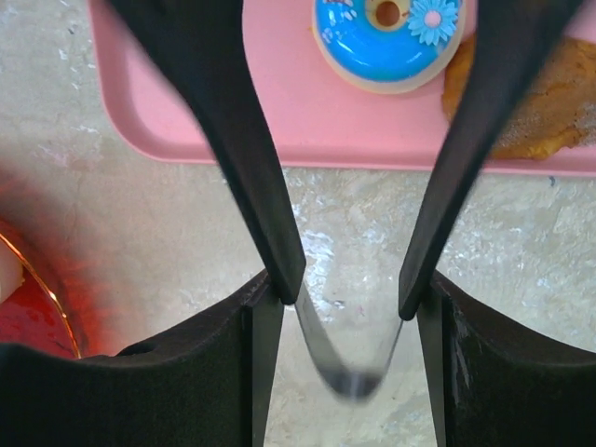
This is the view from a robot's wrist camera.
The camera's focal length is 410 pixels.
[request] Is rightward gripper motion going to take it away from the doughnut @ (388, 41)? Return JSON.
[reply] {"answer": false}
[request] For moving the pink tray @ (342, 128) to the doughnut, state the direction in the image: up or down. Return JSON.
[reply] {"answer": "up"}
